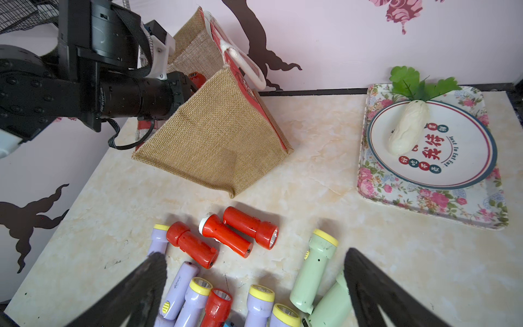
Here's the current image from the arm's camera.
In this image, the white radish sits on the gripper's right.
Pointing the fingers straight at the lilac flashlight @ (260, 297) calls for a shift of 1cm right and 25cm down.
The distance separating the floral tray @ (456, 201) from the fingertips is 44cm.
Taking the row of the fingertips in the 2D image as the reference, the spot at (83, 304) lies below it.
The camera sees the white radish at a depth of 36cm.
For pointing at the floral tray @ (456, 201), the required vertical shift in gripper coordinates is down.
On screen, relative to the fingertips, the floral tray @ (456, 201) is higher.
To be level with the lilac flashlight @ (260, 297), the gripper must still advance 11cm.
